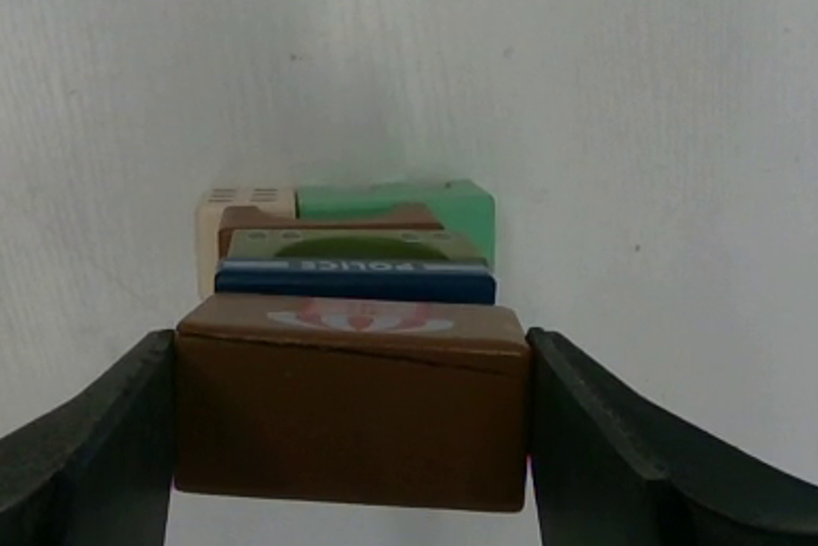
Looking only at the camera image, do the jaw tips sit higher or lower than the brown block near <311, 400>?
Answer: Higher.
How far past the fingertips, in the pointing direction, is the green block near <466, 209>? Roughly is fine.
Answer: 8 centimeters.
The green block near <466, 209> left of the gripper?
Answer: No.
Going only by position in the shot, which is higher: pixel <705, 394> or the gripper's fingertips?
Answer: The gripper's fingertips.
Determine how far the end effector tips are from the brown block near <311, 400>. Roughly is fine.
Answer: 2 centimeters.
